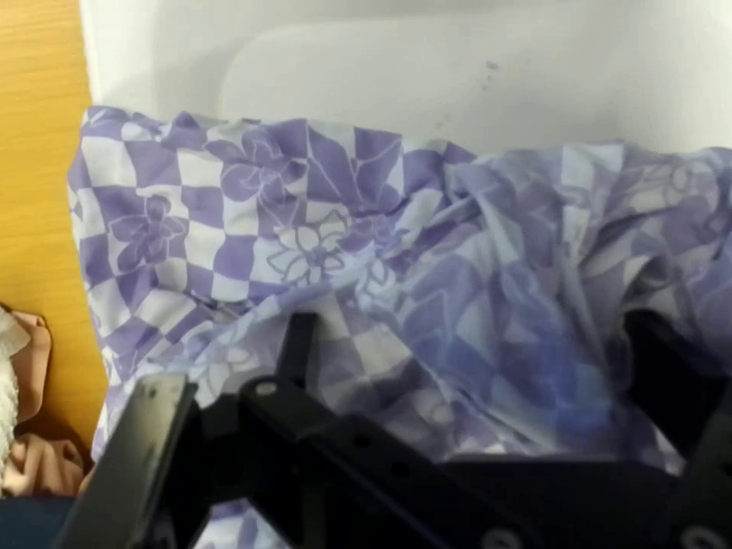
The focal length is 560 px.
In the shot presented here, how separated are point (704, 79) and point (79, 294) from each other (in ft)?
1.207

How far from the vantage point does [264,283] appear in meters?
0.165

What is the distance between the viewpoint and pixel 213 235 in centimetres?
17.2

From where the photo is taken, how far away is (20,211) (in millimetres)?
365

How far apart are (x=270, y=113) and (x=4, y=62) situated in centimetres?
25.0

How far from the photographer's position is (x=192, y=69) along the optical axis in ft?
0.638

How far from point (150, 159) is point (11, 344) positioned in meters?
0.224

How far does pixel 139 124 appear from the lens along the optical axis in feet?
0.605

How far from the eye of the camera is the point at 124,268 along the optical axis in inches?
6.99

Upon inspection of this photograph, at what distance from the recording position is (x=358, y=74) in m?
0.193

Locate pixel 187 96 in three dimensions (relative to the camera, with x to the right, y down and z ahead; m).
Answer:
(-0.062, -0.062, 0.196)

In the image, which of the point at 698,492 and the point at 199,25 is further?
the point at 199,25

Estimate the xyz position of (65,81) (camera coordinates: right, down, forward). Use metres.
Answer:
(-0.185, -0.119, 0.347)

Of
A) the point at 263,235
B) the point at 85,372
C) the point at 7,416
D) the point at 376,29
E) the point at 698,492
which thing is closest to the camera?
the point at 698,492

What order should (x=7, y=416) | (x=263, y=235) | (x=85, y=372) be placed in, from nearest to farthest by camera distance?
(x=263, y=235) < (x=7, y=416) < (x=85, y=372)

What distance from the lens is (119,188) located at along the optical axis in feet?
0.593

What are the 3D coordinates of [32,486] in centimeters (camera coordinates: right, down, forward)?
(-19.7, 12.5, 33.4)

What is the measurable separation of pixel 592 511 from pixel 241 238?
4.81 inches

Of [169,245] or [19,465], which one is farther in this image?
[19,465]

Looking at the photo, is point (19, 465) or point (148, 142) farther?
point (19, 465)

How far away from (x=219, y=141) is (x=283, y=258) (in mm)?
43

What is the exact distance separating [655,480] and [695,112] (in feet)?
0.450

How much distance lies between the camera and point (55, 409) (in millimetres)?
392
